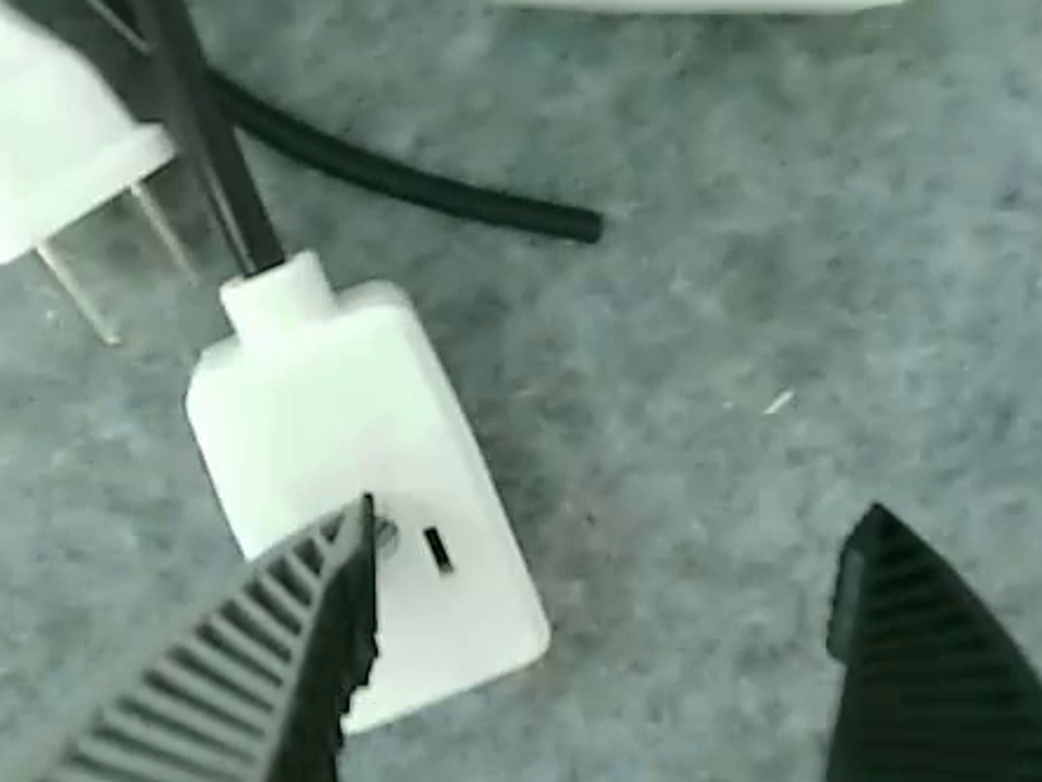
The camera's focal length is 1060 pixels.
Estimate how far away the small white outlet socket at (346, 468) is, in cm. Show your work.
Real size ≈ 5.7 cm
Edge pixels: (265, 274), (443, 698)
Size in pixels = √((443 − 265)² + (698 − 274)²) = 460 px
Distance = focal length × real size ÷ size in pixels = 1060 × 5.7 ÷ 460 = 13.1 cm
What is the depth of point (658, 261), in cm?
14.1
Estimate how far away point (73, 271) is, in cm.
13.0
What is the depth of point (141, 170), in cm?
11.8
